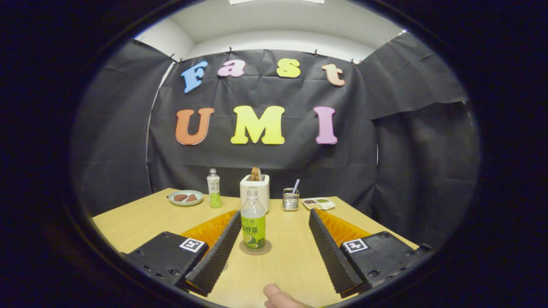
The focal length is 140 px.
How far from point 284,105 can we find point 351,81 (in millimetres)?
693

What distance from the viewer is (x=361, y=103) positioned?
0.89 metres

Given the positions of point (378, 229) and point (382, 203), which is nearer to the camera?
point (378, 229)

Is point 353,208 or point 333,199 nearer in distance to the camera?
point 353,208

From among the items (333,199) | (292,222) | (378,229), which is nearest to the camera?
(378,229)

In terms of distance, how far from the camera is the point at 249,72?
0.84 meters

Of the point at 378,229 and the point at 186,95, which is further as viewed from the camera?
the point at 186,95

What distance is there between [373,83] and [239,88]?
1.10 m

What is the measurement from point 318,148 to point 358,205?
2.080 ft

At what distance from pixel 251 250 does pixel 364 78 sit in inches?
61.10

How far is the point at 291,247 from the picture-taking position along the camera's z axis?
0.33m

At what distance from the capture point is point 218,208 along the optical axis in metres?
0.59

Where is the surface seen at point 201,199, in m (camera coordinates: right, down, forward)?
(-0.412, 0.265, 0.633)

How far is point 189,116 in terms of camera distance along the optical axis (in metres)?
0.80

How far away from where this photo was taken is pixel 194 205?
0.57 m

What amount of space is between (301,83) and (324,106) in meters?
0.27

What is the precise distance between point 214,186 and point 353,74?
1.47 m

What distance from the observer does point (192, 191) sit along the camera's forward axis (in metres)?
0.70

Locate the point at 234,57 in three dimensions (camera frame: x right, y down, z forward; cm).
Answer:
(-36.3, -95.9, 81.7)

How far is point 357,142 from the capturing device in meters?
0.89

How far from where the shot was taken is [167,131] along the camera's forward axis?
77.0cm

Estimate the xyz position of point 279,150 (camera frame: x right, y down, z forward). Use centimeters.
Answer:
(1.2, -4.4, 85.9)

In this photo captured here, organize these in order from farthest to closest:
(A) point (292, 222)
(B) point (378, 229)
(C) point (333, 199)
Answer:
1. (C) point (333, 199)
2. (A) point (292, 222)
3. (B) point (378, 229)
